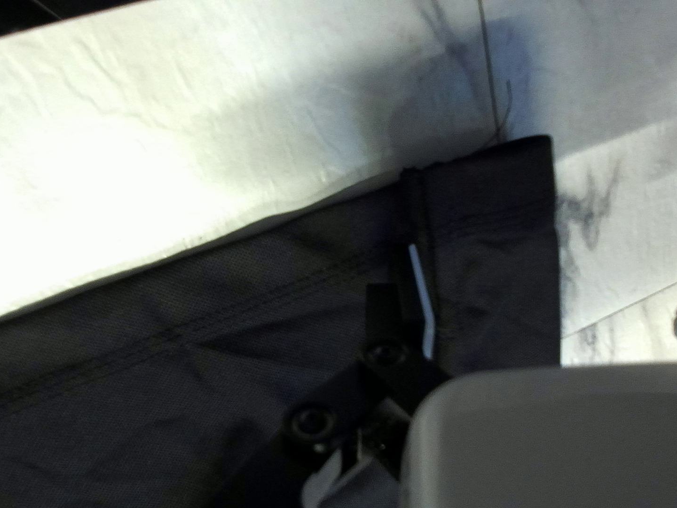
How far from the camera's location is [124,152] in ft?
0.424

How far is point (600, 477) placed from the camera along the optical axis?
0.060 m

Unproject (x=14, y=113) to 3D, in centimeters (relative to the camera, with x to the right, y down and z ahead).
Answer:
(-7.7, -3.3, 11.9)

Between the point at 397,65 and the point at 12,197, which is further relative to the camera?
the point at 397,65

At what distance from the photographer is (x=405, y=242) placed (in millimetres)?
159

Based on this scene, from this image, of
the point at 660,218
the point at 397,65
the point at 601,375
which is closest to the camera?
the point at 601,375

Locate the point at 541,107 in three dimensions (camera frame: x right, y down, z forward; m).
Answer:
(0.068, -0.049, 0.166)

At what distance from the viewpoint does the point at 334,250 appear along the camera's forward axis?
153 millimetres

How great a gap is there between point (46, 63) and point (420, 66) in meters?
0.098

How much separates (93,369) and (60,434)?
23mm

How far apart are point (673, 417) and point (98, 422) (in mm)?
144

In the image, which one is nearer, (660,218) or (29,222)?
(29,222)

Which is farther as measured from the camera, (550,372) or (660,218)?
(660,218)

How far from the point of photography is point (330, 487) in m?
0.096

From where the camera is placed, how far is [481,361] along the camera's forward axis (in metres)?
0.182

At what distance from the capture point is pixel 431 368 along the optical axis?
99 mm

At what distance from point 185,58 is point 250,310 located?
72 millimetres

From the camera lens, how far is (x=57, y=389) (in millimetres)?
140

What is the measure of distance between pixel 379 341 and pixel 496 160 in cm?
8.3

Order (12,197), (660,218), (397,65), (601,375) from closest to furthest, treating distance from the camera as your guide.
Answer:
1. (601,375)
2. (12,197)
3. (397,65)
4. (660,218)

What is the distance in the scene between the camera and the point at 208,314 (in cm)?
14.7

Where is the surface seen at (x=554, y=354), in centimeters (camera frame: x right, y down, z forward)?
(8.6, 4.0, 19.7)

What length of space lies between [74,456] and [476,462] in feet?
0.432
